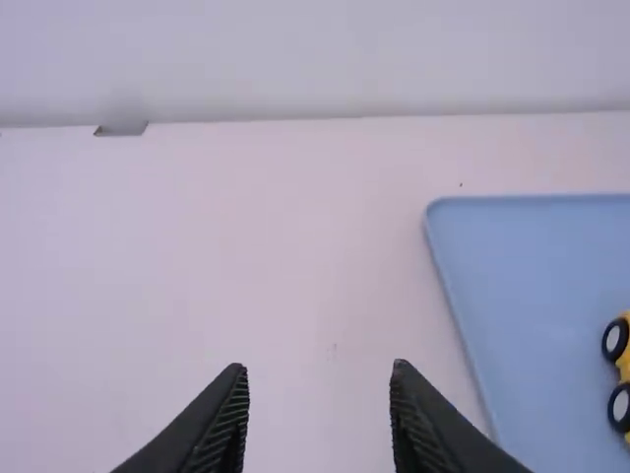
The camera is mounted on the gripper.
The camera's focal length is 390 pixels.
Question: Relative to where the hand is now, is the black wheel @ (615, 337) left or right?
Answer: right

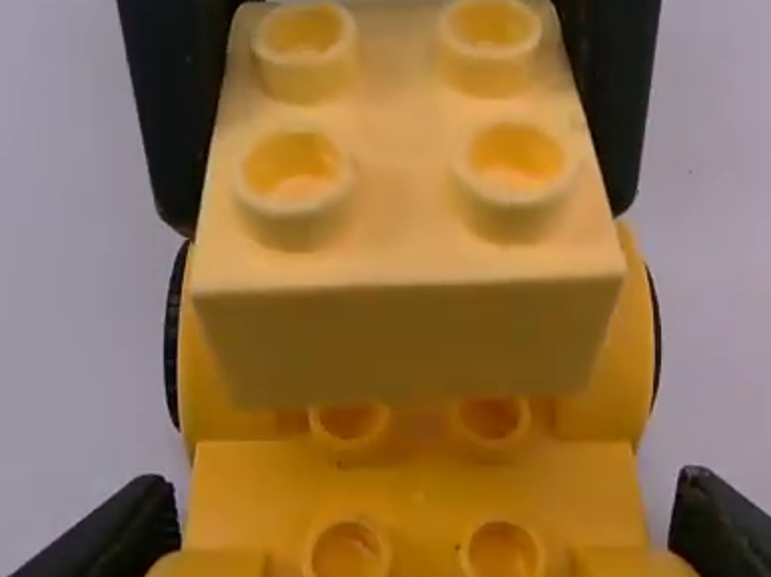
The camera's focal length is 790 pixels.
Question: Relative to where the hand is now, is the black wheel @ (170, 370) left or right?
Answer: left

